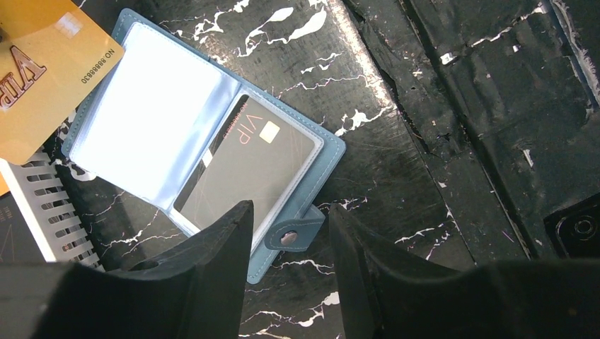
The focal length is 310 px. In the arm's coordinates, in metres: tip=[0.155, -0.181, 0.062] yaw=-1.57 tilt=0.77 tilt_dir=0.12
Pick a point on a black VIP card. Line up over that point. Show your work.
Black VIP card: at (259, 152)
Spot straight below the gripper: (296, 196)
Gap right in the image ~ -0.023 m
Gap up in the image ~ 0.026 m
Image right, in the arm's axes = (cos(yaw), sin(yaw)) = (cos(-1.57), sin(-1.57)) = (0.001, -1.000)
Image up, in the arm's axes = (-sin(yaw), cos(yaw)) = (1.000, 0.001)
Move = gap right * image right + gap up * image up = -0.023 * (0.001, -1.000) + 0.026 * (1.000, 0.001) = (0.026, 0.023) m
New position = tip + move = (0.155, -0.181) + (0.026, 0.023) = (0.181, -0.158) m
Length of the move = sqrt(0.026**2 + 0.023**2) = 0.035 m
Already lined up (within 0.02 m)? 0.035 >= 0.02, so no
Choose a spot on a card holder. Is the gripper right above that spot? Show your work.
Card holder: at (298, 218)
Spot straight below the gripper: (296, 196)
Gap right in the image ~ 0.001 m
Gap up in the image ~ -0.013 m
Image right, in the arm's axes = (cos(yaw), sin(yaw)) = (cos(-1.57), sin(-1.57)) = (0.001, -1.000)
Image up, in the arm's axes = (-sin(yaw), cos(yaw)) = (1.000, 0.001)
Move = gap right * image right + gap up * image up = 0.001 * (0.001, -1.000) + (-0.013) * (1.000, 0.001) = (-0.013, -0.001) m
New position = tip + move = (0.155, -0.181) + (-0.013, -0.001) = (0.142, -0.182) m
Length of the move = sqrt((-0.013)**2 + (-0.001)**2) = 0.013 m
Lined up (within 0.02 m)? 0.013 < 0.02, so yes
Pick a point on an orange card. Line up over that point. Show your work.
Orange card: at (59, 52)
Spot straight below the gripper: (296, 196)
Gap right in the image ~ -0.123 m
Gap up in the image ~ 0.078 m
Image right, in the arm's axes = (cos(yaw), sin(yaw)) = (cos(-1.57), sin(-1.57)) = (0.001, -1.000)
Image up, in the arm's axes = (-sin(yaw), cos(yaw)) = (1.000, 0.001)
Move = gap right * image right + gap up * image up = -0.123 * (0.001, -1.000) + 0.078 * (1.000, 0.001) = (0.078, 0.123) m
New position = tip + move = (0.155, -0.181) + (0.078, 0.123) = (0.233, -0.058) m
Length of the move = sqrt(0.078**2 + 0.123**2) = 0.146 m
Already lined up (within 0.02 m)? 0.146 >= 0.02, so no
